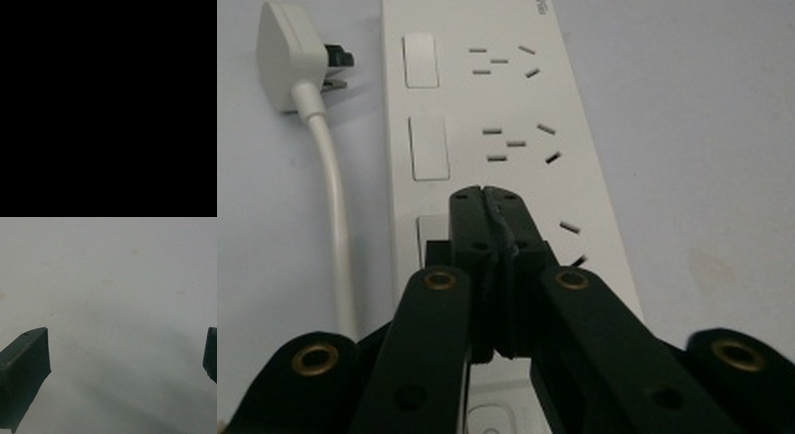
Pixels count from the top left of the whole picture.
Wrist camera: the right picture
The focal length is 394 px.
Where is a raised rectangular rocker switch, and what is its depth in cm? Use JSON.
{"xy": [421, 60], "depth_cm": 17.1}
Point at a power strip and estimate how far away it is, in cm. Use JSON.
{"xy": [497, 116], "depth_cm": 16.4}
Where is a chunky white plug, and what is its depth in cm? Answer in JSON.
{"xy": [288, 49], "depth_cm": 15.2}
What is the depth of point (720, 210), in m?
0.188
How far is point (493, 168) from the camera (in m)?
0.154
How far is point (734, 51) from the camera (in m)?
0.233
